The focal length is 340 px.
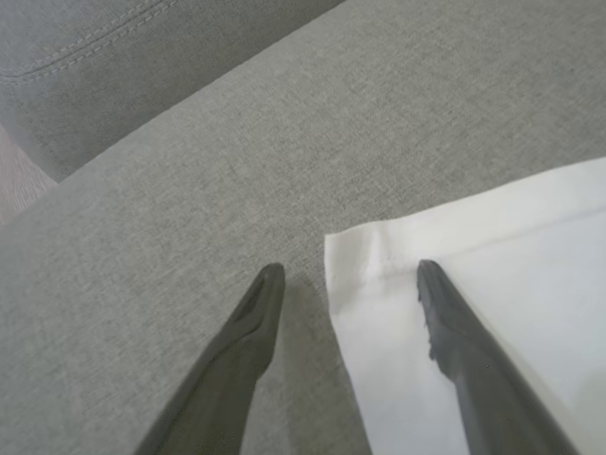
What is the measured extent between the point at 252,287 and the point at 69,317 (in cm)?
7.7

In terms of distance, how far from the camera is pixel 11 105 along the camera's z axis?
263 millimetres

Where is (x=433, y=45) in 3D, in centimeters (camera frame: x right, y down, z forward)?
(5.3, -7.4, 13.4)

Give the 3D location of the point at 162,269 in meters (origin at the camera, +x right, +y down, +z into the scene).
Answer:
(-0.048, 0.015, 0.124)

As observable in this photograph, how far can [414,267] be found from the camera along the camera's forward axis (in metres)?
0.099

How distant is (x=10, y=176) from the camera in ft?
2.222

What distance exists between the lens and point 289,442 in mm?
90

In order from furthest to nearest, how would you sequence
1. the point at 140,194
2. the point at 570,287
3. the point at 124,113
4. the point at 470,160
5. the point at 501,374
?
1. the point at 124,113
2. the point at 140,194
3. the point at 470,160
4. the point at 570,287
5. the point at 501,374

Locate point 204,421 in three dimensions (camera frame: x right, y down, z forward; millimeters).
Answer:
(-17, 35, 62)

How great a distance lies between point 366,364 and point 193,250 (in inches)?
2.76

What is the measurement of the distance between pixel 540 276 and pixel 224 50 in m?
0.264

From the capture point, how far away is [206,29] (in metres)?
0.258

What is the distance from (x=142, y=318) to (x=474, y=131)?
0.420 ft

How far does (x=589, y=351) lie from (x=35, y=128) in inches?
13.61

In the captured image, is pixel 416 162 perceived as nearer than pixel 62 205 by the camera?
Yes

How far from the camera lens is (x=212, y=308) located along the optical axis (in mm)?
112

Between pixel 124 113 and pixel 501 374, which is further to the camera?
pixel 124 113

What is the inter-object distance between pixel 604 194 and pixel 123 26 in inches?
11.28

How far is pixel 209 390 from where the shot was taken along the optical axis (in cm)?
6.7

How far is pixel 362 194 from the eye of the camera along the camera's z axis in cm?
11.4

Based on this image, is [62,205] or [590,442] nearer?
[590,442]

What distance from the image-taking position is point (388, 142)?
120 mm

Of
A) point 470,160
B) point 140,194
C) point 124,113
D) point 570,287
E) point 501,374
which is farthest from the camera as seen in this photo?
point 124,113
